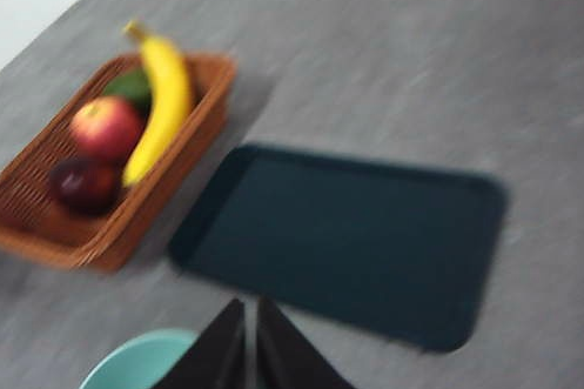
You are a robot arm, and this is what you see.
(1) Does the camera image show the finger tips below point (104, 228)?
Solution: yes
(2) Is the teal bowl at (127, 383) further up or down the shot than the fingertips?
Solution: down
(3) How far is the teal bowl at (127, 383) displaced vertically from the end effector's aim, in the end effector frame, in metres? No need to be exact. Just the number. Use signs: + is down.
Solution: +0.20
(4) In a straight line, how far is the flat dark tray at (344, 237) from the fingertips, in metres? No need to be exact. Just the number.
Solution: 0.33
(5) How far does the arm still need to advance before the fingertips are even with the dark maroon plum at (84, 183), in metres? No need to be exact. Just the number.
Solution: 0.38
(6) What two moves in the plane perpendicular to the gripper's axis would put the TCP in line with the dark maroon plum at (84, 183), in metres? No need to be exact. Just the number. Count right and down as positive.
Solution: -0.16, +0.11
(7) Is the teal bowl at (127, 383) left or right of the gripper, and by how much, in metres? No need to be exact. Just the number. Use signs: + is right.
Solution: -0.09
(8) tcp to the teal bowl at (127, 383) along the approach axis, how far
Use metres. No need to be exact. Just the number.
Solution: 0.20
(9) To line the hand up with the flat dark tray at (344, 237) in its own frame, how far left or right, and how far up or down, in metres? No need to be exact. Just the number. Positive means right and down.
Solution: +0.08, +0.13
